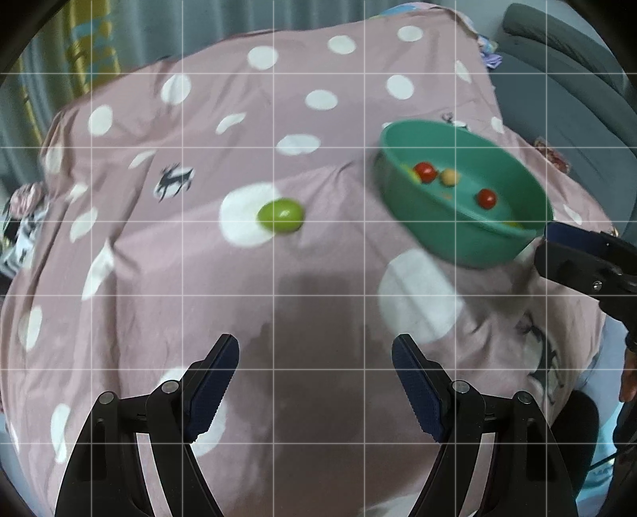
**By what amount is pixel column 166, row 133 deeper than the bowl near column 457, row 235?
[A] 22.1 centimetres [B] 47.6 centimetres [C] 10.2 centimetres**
[A] 22.1 centimetres

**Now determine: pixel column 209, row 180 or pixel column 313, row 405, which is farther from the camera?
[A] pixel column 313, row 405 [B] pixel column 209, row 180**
[B] pixel column 209, row 180

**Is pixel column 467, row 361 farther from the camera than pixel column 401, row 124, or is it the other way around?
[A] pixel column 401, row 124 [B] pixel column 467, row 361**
[A] pixel column 401, row 124

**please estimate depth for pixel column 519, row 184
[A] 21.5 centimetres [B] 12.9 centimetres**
[A] 21.5 centimetres

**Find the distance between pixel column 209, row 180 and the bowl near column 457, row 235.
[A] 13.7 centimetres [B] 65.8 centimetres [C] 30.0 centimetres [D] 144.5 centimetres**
[C] 30.0 centimetres

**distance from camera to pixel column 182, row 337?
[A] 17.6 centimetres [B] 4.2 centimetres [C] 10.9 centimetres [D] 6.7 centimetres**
[A] 17.6 centimetres

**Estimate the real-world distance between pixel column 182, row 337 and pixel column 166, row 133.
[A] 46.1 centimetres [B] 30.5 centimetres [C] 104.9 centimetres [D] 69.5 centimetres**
[A] 46.1 centimetres

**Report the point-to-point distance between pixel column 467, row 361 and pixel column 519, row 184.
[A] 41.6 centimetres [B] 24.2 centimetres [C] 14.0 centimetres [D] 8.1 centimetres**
[B] 24.2 centimetres

